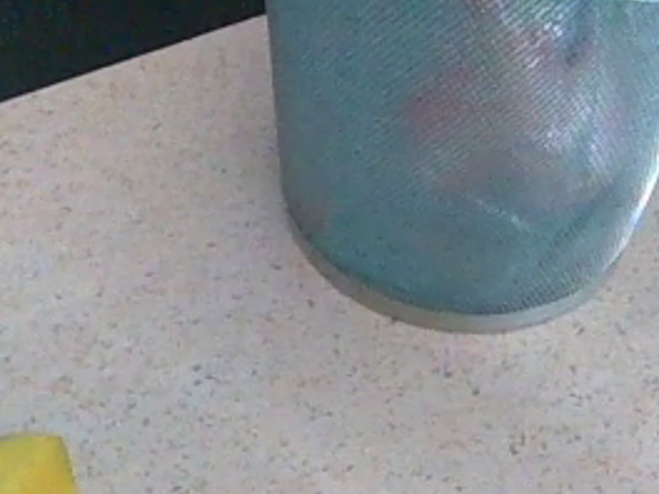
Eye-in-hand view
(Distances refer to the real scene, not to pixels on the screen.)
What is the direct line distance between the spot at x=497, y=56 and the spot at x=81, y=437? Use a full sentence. The distance separating the spot at x=497, y=56 and the spot at x=81, y=437 is roughly 0.274 metres.
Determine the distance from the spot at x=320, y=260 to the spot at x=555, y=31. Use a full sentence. The vector from the spot at x=320, y=260 to the spot at x=555, y=31 has a length of 0.226 metres.
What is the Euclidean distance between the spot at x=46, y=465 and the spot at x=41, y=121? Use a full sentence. Taking depth into account, the spot at x=46, y=465 and the spot at x=41, y=121 are 0.578 metres apart.
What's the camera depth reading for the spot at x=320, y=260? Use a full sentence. In camera coordinates, the spot at x=320, y=260 has a depth of 0.546 metres.
